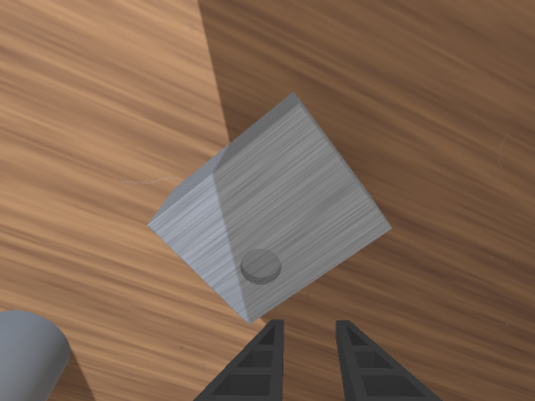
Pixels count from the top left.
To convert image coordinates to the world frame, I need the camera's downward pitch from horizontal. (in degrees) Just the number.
70
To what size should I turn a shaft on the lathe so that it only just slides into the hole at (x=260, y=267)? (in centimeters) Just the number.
1.5
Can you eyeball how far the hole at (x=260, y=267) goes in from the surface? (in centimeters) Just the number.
0.5
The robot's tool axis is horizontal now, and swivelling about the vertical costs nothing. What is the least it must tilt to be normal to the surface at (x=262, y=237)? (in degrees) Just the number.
90
